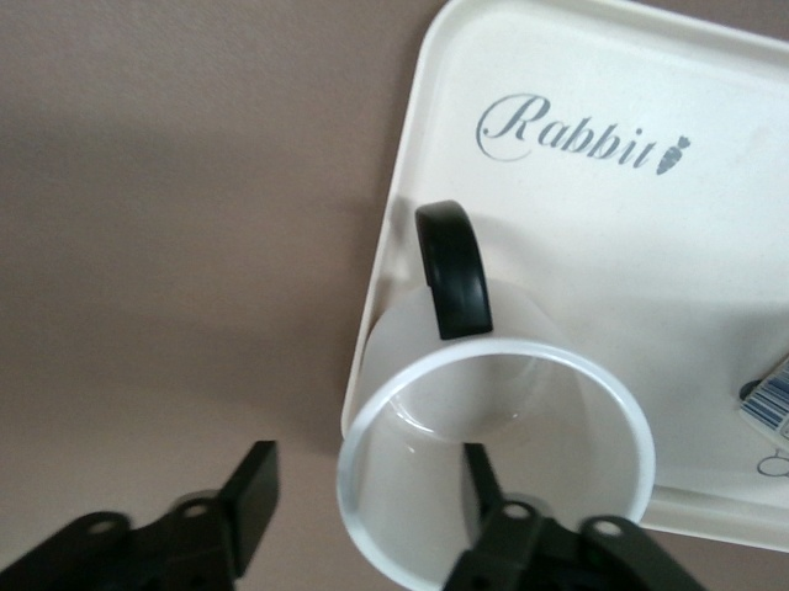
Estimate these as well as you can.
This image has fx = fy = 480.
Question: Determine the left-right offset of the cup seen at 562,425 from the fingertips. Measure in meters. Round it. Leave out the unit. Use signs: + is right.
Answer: 0.08

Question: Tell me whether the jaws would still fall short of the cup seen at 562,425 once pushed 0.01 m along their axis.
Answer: yep

